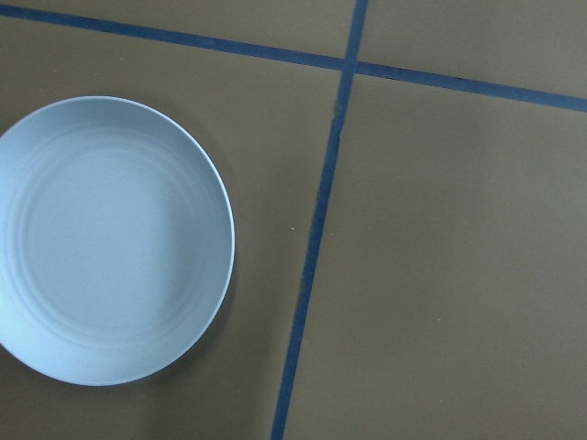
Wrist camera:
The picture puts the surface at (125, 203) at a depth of 35.7 cm.
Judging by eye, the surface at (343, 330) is 34.7 cm from the camera.
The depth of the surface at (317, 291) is 34.9 cm.
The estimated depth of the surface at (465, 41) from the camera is 34.3 cm.
